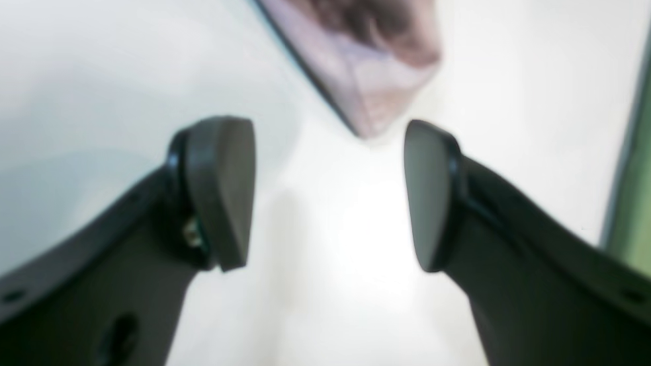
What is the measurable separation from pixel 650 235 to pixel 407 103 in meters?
0.190

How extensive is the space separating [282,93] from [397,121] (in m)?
0.054

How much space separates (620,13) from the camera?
7.99 inches

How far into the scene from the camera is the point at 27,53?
117mm

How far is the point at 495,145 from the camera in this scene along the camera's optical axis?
0.600 feet

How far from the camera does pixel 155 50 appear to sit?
12.9 cm

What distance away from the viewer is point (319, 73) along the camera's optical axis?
0.149 m

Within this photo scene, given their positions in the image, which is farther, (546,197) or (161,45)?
(546,197)

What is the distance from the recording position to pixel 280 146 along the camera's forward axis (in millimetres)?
150

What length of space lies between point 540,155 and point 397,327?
4.63 inches

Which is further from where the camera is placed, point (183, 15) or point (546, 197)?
point (546, 197)

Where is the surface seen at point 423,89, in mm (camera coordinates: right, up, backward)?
(45, 43, -166)

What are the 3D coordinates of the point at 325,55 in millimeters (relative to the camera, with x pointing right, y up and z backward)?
(0, 52, -147)

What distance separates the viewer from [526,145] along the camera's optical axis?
0.188 metres

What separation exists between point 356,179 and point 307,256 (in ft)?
0.132

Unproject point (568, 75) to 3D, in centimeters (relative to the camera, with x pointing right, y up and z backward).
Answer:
(13.2, 5.8, -19.3)

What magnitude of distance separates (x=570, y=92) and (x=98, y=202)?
0.761ft

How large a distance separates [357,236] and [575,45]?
0.523 feet

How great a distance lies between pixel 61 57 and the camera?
12.1 cm

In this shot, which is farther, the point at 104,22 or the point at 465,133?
the point at 465,133

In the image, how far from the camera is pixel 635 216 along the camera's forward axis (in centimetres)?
21.7
